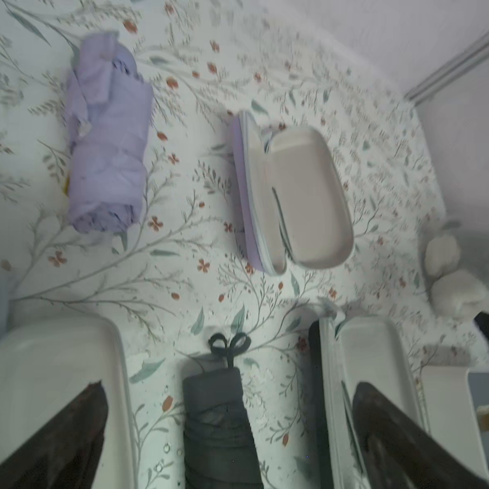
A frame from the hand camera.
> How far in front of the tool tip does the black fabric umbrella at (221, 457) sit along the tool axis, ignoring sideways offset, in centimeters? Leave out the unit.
5.6
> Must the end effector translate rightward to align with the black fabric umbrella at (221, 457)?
Nope
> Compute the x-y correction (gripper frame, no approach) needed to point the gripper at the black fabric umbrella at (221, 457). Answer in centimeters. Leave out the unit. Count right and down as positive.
-1.2, 14.6
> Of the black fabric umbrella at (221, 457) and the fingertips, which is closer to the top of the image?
The fingertips
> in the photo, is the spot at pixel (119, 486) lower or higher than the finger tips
Lower
